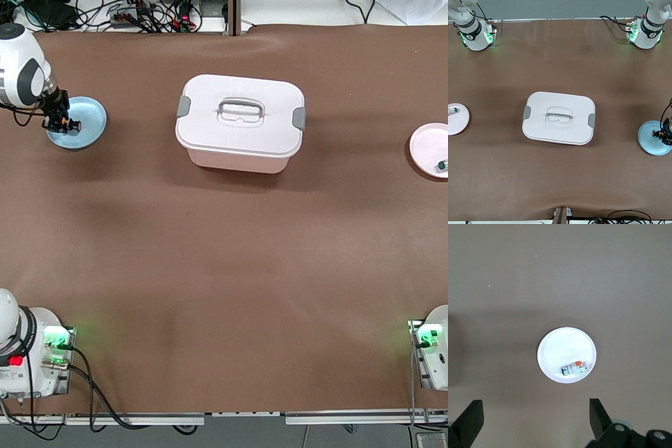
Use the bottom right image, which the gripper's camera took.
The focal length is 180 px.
Looking down the gripper's axis, the fingertips are behind the pink plate at [559, 346] by 41.4 centimetres.
With respect to the fingers, the pink plate at [559, 346] is located on the right.
